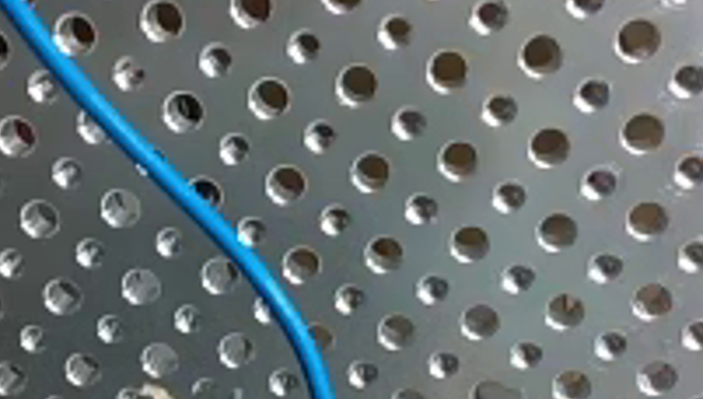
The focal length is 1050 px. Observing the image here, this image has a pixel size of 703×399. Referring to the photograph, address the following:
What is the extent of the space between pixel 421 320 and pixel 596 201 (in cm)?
4.9

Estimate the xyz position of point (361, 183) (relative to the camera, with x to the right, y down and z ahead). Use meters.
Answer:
(0.002, -0.004, 0.245)

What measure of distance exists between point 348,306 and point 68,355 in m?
0.07

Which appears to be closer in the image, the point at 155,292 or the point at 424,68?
the point at 424,68

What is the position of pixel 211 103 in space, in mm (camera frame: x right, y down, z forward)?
(-31, -21, 240)

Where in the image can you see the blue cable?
[173, 194]

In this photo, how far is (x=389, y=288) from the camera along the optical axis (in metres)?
0.25

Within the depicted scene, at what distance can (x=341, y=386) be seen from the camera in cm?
25.9

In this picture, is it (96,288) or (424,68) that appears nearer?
(424,68)

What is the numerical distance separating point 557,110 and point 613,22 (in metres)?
0.02

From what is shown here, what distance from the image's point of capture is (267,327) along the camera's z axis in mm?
255

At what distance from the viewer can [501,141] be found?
23.9 cm

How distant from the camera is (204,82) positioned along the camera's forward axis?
0.24m

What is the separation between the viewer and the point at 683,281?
245 millimetres

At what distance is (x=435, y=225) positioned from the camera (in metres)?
0.24

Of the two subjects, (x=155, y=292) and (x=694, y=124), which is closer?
(x=694, y=124)

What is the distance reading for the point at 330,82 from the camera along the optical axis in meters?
0.24
